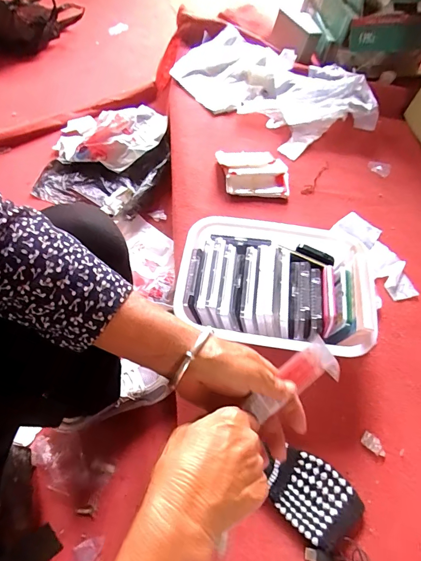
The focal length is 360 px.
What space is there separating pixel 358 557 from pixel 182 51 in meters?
1.161

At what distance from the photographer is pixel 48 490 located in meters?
0.605

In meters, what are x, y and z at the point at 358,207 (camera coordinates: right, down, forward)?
(0.296, -0.148, 0.736)

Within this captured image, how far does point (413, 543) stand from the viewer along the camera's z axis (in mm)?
456

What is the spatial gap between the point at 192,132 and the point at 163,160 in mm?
154

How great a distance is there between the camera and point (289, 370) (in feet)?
1.140

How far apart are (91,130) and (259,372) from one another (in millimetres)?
918

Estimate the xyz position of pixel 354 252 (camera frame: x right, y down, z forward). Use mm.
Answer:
(232, -45, 591)

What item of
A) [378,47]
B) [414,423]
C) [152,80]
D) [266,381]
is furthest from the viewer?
[152,80]

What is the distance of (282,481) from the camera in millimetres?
474

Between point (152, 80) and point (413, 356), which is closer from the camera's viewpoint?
point (413, 356)

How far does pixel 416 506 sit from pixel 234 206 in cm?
55.9

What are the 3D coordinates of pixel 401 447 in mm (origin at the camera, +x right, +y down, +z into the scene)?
(269, 235, 514)

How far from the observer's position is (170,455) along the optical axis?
257 mm

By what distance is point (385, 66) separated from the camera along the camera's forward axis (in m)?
1.069

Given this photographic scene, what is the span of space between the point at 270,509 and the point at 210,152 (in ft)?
2.175

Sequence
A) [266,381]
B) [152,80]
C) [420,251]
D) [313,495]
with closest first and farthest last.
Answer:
[266,381] < [313,495] < [420,251] < [152,80]

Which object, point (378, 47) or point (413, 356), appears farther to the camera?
point (378, 47)

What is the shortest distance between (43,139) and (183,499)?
3.472ft

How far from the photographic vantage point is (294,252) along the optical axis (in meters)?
0.595

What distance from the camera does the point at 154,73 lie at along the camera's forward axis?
115.8 cm

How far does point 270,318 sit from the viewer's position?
0.522 m

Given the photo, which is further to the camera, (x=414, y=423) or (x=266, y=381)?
(x=414, y=423)
